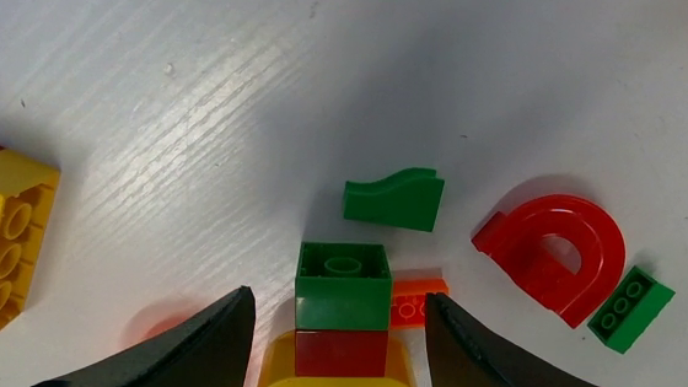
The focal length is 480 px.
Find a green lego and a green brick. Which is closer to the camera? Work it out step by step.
Green lego: pixel (635, 302), depth ≈ 19.0 cm
Green brick: pixel (343, 280), depth ≈ 15.4 cm
Comparison: 15.4 < 19.0
Closer: green brick
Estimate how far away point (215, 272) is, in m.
0.187
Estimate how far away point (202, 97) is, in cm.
16.2
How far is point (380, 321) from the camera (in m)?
0.159
